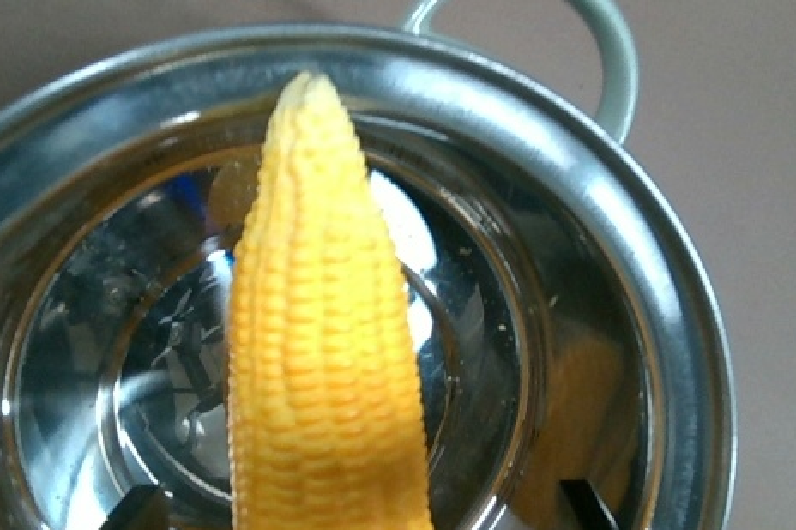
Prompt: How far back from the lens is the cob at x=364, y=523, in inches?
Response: 5.9 in

